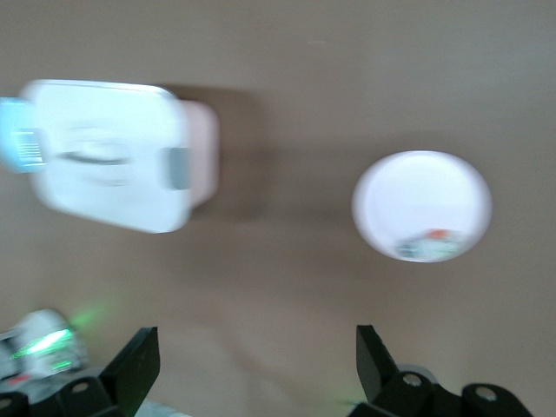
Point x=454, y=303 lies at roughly 22.5 in from the camera.
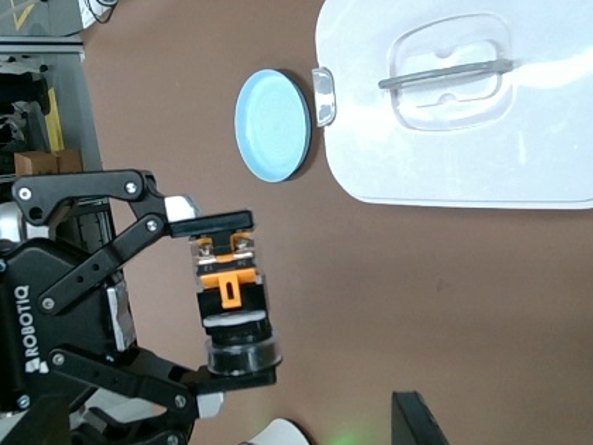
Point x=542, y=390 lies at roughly 25.4 in from the camera.
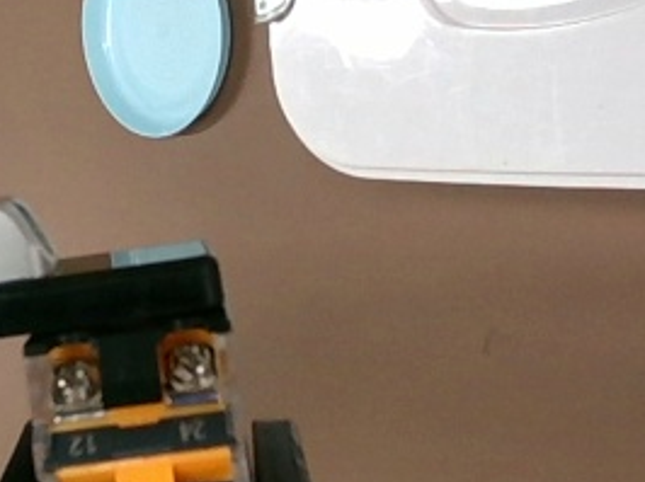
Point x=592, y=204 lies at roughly 22.8 in from the camera.
